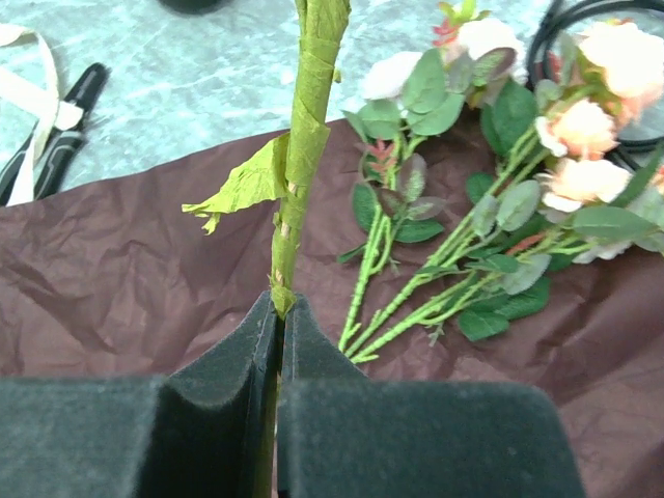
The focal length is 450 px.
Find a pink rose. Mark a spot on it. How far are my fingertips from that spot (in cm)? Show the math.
Where the fingertips would meet: at (284, 303), depth: about 14.9 cm
Pink rose: at (576, 135), depth: about 31.6 cm
Forward = object depth - fingertip depth = 31.6 - 14.9 = 16.7 cm
Right of the fingertips: about 20.0 cm
Down from the fingertips: about -9.8 cm
Total distance = sqrt(forward^2 + right^2 + down^2) = sqrt(16.7^2 + 20.0^2 + (-9.8)^2) = 27.8 cm
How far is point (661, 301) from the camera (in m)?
0.313
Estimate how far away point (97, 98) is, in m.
0.445
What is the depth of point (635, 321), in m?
0.314
